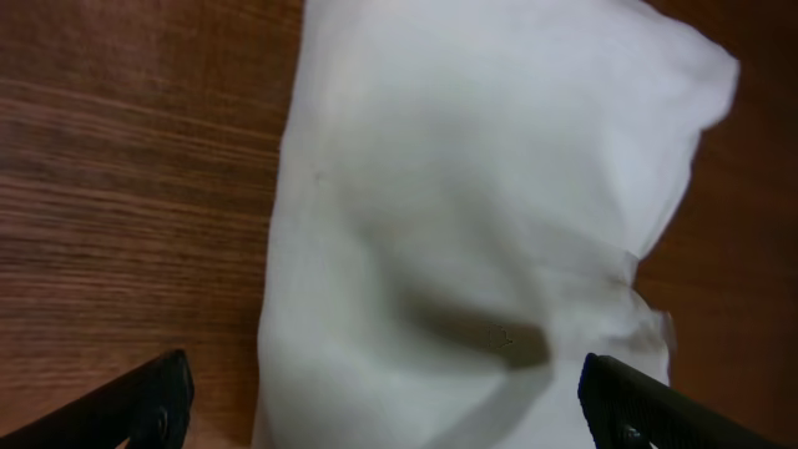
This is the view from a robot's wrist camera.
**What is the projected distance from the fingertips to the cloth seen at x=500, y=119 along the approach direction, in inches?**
Approximately 3.9 inches

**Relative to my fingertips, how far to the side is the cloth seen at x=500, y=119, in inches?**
1.7 inches right

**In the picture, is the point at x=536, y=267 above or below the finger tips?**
Above

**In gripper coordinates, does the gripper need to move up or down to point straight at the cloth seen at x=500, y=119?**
Up

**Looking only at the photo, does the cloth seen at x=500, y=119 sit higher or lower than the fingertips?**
Higher

